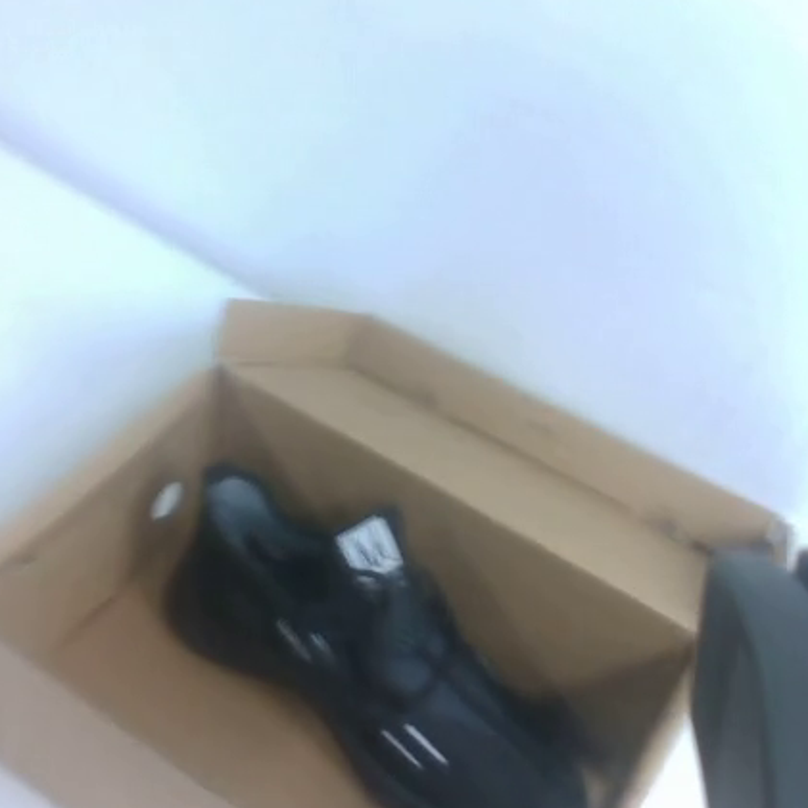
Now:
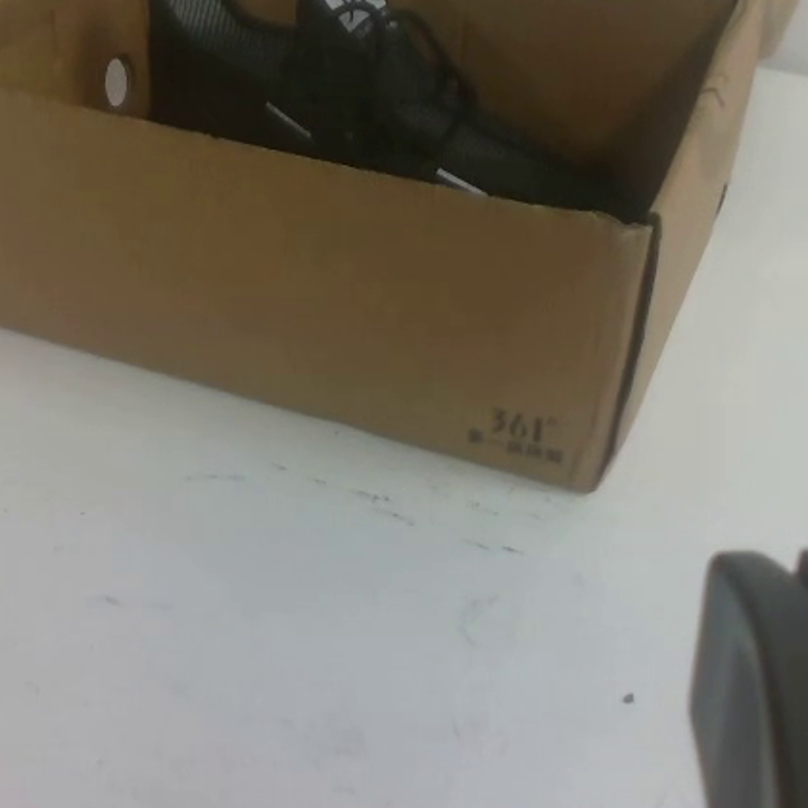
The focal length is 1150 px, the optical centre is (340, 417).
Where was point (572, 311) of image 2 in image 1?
out of view
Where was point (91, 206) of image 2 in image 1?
[101, 759]
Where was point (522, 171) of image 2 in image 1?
[483, 740]
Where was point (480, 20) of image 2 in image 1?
[480, 570]
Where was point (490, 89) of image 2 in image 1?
[479, 618]
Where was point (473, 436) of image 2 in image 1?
out of view
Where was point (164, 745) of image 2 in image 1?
out of view
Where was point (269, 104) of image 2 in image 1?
[281, 620]
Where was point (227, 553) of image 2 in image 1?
out of view
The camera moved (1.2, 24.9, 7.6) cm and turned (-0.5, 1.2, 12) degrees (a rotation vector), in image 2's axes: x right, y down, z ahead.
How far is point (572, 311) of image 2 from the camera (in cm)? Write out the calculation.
In image 1: out of view, so can't triangulate
Depth by eye ≈ 38.0 cm
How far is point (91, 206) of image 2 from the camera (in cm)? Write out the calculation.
In image 1: (101, 759)
Lens distortion: small
With the camera's turn undone = (101, 759) rotated by (0.5, -1.2, -12) degrees = (152, 794)
Parallax in y = 794 − 206 = 588 px
Pixels from centre = 794 − 417 = 377 px
Depth = (focal length × move down − pixels from centre × move ahead) ÷ parallax = (1150 × 24.9 − 377 × 7.6) ÷ 588 = (28635 − 2865.2) ÷ 588 = 25769.8 ÷ 588 = 43.8 cm
